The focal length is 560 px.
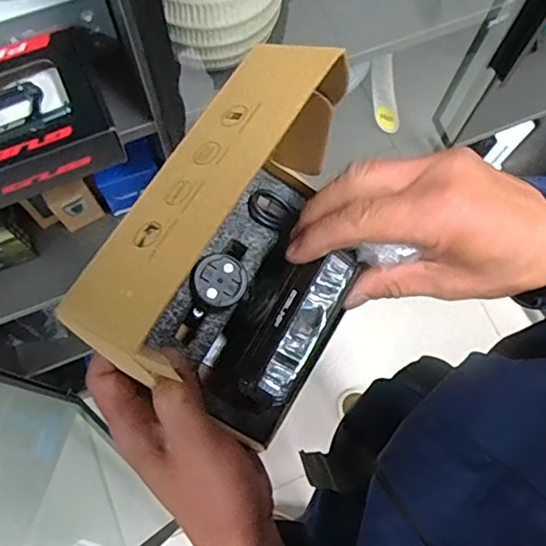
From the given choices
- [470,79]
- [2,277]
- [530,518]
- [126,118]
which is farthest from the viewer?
[2,277]

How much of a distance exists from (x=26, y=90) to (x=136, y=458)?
32.8 centimetres

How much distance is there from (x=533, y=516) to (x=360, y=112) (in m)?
0.726

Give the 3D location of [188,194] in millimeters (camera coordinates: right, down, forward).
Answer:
(-35, -32, 228)

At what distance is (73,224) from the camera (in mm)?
776

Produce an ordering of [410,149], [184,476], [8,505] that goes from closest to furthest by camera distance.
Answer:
[184,476] → [410,149] → [8,505]

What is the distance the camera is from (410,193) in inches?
11.64

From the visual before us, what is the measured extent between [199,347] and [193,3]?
266mm

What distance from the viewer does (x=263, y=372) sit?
315 mm

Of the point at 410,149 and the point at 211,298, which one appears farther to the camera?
the point at 410,149

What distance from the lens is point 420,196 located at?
11.44 inches

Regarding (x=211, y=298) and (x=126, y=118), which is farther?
(x=126, y=118)

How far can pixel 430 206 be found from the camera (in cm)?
28.8

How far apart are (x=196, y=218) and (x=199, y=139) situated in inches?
1.84

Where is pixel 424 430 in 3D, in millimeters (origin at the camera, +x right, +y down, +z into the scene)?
(83, 86, 303)

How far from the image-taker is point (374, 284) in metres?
0.333

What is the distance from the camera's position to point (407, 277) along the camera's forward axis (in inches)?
12.90

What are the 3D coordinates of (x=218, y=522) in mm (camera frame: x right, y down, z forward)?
(-31, 141, 315)

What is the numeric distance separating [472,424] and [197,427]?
0.471 feet

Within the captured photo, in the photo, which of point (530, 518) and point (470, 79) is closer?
point (530, 518)

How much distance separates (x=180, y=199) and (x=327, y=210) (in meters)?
0.116

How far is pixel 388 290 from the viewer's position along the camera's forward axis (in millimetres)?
335

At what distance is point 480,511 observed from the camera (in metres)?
0.243
